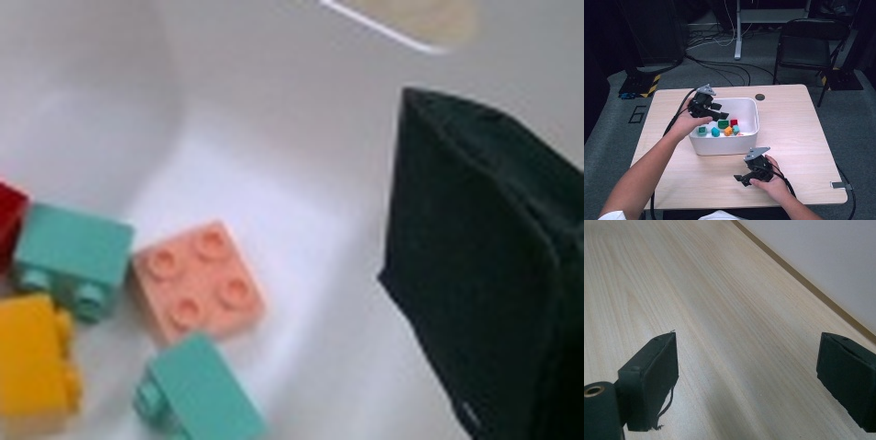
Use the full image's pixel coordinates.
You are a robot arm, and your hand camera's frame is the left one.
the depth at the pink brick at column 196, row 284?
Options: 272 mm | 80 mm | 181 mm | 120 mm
272 mm
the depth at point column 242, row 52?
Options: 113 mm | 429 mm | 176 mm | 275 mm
275 mm
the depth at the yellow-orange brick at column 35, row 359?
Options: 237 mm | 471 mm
237 mm
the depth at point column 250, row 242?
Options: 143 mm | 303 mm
303 mm
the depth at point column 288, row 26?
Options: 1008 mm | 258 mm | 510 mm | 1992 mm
258 mm
